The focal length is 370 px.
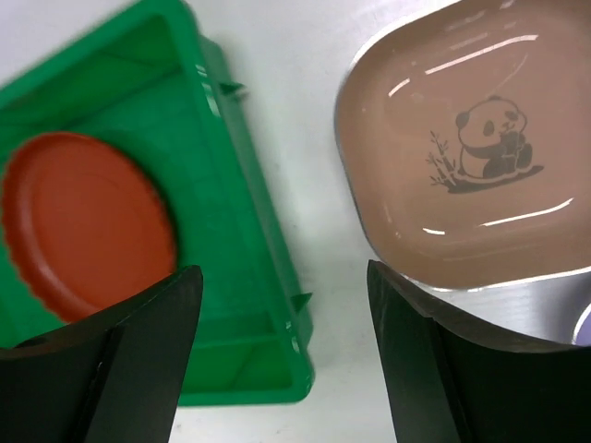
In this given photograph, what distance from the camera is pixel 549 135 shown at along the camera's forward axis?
197 mm

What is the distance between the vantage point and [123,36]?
201 millimetres

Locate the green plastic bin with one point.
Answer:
[239,232]

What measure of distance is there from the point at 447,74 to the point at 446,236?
96 millimetres

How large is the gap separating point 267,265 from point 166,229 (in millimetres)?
109

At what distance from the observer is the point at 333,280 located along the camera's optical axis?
0.261 metres

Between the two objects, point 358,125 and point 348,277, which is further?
point 348,277

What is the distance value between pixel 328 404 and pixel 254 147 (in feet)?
0.687

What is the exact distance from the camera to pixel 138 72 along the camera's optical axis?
0.251 metres

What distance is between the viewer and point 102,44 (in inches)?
8.09

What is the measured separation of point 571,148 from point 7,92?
34.3 centimetres

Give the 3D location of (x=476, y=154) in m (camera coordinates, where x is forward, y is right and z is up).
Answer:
(0.211, 0.104, 0.041)

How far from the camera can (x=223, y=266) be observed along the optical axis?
0.935 feet

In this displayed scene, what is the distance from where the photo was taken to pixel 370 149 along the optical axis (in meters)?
0.229

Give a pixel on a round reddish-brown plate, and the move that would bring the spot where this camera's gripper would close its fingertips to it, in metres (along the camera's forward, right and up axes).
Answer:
(88, 226), offset (0.162, -0.174, 0.017)

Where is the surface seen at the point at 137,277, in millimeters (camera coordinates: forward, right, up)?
(306, -135, -45)

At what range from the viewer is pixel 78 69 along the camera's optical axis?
224mm

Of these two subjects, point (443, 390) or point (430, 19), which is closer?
point (443, 390)

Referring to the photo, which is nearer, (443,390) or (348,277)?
(443,390)
